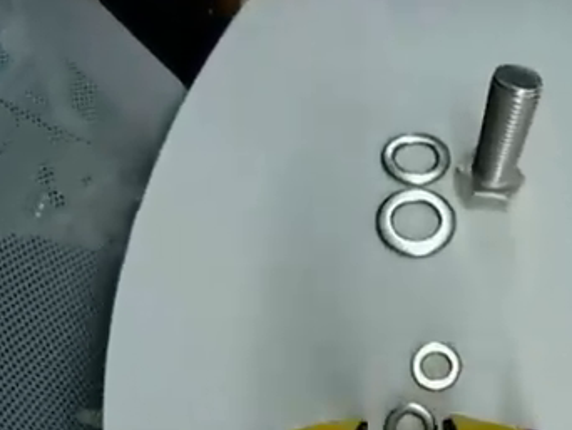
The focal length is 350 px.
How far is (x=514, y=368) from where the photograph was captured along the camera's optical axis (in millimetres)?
105

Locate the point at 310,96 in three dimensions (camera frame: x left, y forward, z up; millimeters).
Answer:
(-13, 229, 79)

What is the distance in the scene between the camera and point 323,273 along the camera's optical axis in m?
0.153

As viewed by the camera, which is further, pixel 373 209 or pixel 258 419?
pixel 373 209

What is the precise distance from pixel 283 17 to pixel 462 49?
0.185 m

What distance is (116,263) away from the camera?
8.96 inches

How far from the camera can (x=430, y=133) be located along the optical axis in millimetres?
183

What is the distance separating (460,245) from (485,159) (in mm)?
40

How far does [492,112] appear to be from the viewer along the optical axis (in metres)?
0.114

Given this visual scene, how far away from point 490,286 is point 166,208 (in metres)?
0.181

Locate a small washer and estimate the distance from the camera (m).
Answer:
(410, 427), 0.107 m

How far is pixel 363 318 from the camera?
0.448ft

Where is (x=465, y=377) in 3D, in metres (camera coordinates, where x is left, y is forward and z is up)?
(-0.065, 0.110, -0.061)

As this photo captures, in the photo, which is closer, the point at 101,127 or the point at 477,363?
the point at 477,363

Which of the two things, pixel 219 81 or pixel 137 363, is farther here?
pixel 219 81

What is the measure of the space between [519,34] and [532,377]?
0.276 m

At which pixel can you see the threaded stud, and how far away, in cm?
[505, 131], 11.4 cm

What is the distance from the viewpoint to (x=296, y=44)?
0.280m

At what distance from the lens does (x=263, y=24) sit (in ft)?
1.074
